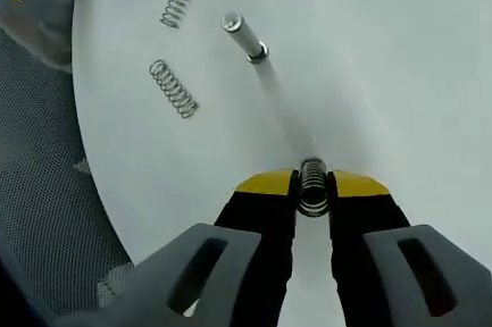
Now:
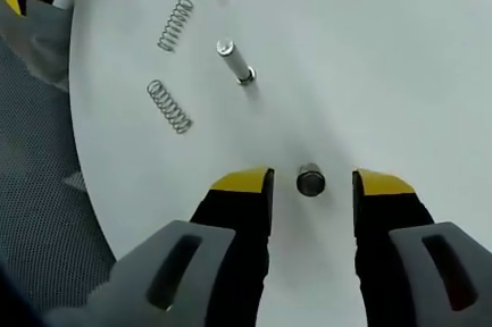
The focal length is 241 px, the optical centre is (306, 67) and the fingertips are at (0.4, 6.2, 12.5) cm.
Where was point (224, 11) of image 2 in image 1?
out of view
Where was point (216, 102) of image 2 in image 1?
[224, 82]
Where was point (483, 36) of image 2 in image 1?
out of view
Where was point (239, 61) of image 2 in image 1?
[249, 37]
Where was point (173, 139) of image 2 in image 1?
[178, 124]
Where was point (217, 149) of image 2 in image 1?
[226, 134]
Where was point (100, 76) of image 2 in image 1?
[103, 59]
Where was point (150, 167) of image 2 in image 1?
[155, 155]
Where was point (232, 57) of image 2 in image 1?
[241, 33]
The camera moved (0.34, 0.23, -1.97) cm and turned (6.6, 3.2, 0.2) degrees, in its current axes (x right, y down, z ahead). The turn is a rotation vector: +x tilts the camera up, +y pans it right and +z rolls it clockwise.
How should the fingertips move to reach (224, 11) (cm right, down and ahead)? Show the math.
Same point in image 1: out of view, so can't triangulate
Depth ≈ 21.7 cm
Right of the camera ≈ -7.9 cm
Down from the camera ≈ -5.3 cm
Offset = (right, down, depth) − fingertips = (-7.9, -5.3, 21.7) − (0.4, 6.2, 12.5) = (-8.3, -11.5, 9.2) cm
Between the fingers? no
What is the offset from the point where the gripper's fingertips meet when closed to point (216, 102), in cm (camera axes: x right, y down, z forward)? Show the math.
Same point in image 1: (224, 82)
Lens distortion: small
Without the rotation = (224, 82) rotated by (-6.6, -3.2, -0.2) degrees = (207, 111)
Parallax in x = 207 − 216 = -9 px, too small to triangulate
Depth ≈ 18.6 cm
Right of the camera ≈ -7.4 cm
Down from the camera ≈ 2.9 cm
Offset = (right, down, depth) − fingertips = (-7.4, 2.9, 18.6) − (0.4, 6.2, 12.5) = (-7.8, -3.3, 6.1) cm
Between the fingers? no
